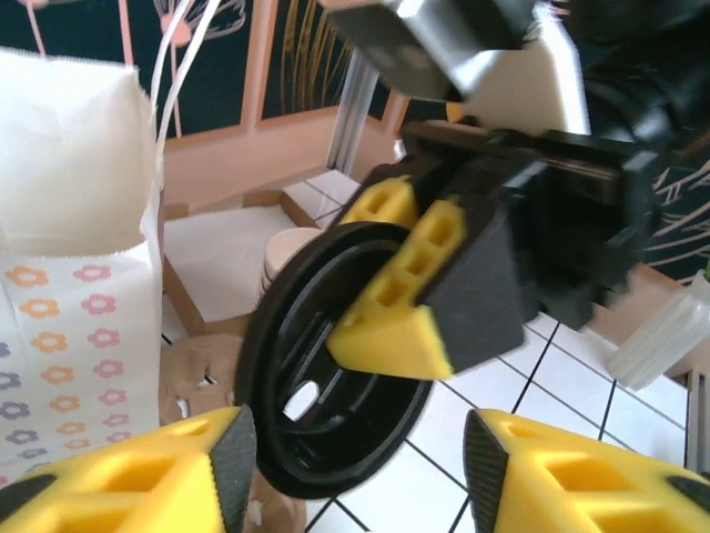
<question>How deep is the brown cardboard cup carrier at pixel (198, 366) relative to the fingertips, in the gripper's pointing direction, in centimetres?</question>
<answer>Estimated 27.5 cm.</answer>
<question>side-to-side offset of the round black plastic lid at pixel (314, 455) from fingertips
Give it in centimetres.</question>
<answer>My estimate is 1.4 cm left.</answer>
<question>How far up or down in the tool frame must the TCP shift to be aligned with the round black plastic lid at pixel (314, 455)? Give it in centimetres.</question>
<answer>The gripper's vertical error to the round black plastic lid at pixel (314, 455), expressed in its own frame, is 4.2 cm down.</answer>
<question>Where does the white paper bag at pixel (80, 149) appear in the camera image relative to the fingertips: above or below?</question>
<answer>In the camera image, the white paper bag at pixel (80, 149) is above the fingertips.</answer>
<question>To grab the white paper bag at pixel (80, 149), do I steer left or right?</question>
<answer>Left, as far as I can tell.</answer>
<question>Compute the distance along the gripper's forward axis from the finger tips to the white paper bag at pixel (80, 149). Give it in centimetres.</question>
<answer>27.8 cm ahead.</answer>
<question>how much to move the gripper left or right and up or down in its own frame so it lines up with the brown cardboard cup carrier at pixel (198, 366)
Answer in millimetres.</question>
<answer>The in-plane displacement from the gripper axis to the brown cardboard cup carrier at pixel (198, 366) amounts to 157 mm left and 207 mm down.</answer>
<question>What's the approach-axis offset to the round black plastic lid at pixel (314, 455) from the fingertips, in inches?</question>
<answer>Around 1.1 in to go.</answer>
